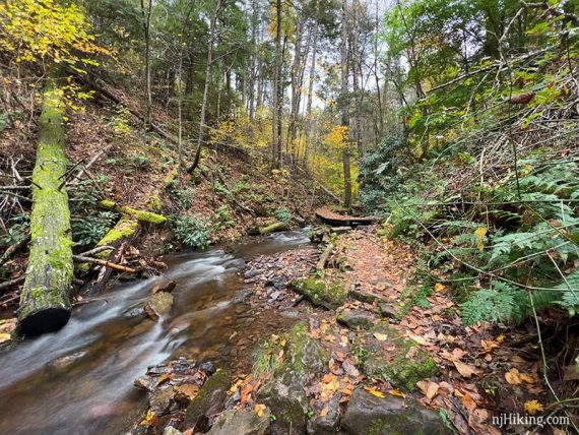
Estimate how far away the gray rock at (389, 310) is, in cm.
335.7
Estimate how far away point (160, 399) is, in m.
2.908
